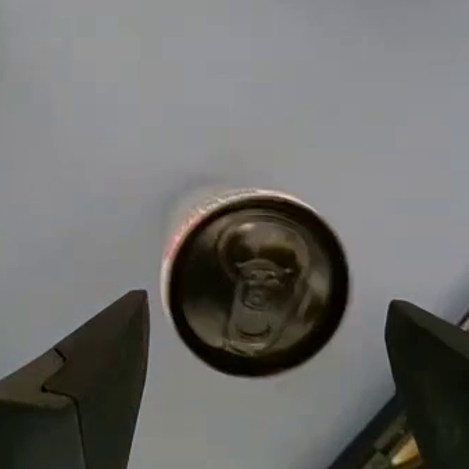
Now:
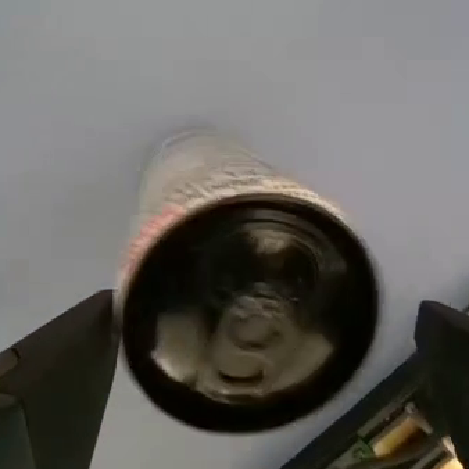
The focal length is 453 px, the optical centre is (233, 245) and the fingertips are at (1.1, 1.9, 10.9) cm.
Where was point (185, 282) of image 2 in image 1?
[209, 265]
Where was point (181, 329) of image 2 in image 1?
[206, 306]
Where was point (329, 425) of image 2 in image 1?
[350, 441]
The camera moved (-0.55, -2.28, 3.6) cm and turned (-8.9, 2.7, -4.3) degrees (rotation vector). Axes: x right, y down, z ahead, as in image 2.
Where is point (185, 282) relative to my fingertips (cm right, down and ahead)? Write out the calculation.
Same point in image 1: (209, 265)
Lens distortion: small
Corrected for the turn = (209, 265) rotated by (8.9, -2.7, 4.3) degrees = (189, 192)
Parallax in y = 192 - 282 = -90 px
Pixels from centre = 192 - 245 = -53 px
Depth = (focal length · move down - pixels from centre · move ahead) / parallax = (453 · (-2.28) - (-53) · 3.6) / (-90) = (-1032.84 - (-190.8)) / (-90) = -842.04 / (-90) = 9.4 cm
Right of the camera = (x - centre x) · depth / focal length = (185 - 233) · 9.4 / 453 = -1.0 cm
Down from the camera = (y - centre y) · depth / focal length = (282 - 245) · 9.4 / 453 = 0.8 cm
From the fingertips = (right, down, depth) - fingertips = (-1.0, 0.8, 9.4) - (1.1, 1.9, 10.9) = (-2.1, -1.1, -1.5) cm
Is that point where the fingertips would close? maybe
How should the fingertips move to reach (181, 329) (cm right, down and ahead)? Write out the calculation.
Same point in image 1: (206, 306)
Lens distortion: small
Corrected for the turn = (206, 306) rotated by (8.9, -2.7, 4.3) degrees = (183, 232)
Parallax in y = 232 - 329 = -97 px
Pixels from centre = 232 - 245 = -13 px
Depth = (focal length · move down - pixels from centre · move ahead) / parallax = (453 · (-2.28) - (-13) · 3.6) / (-97) = (-1032.84 - (-46.8)) / (-97) = -986.04 / (-97) = 10.2 cm
Right of the camera = (x - centre x) · depth / focal length = (181 - 233) · 10.2 / 453 = -1.2 cm
Down from the camera = (y - centre y) · depth / focal length = (329 - 245) · 10.2 / 453 = 1.9 cm
From the fingertips = (right, down, depth) - fingertips = (-1.2, 1.9, 10.2) - (1.1, 1.9, 10.9) = (-2.3, 0.0, -0.7) cm
Is that point where the fingertips would close? maybe
